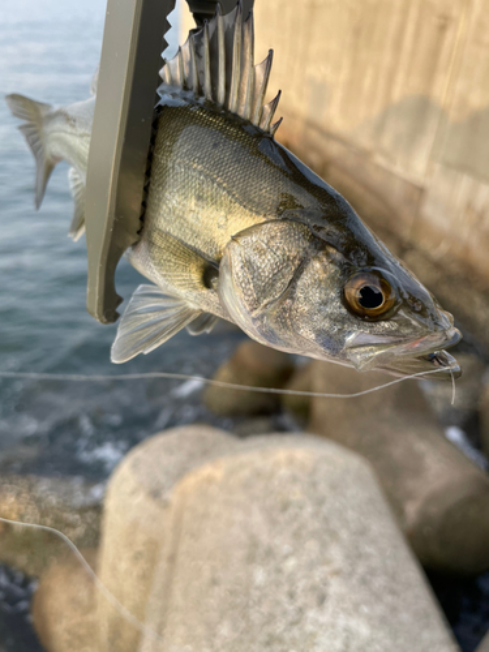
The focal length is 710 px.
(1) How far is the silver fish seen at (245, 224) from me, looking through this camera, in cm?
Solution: 25.9
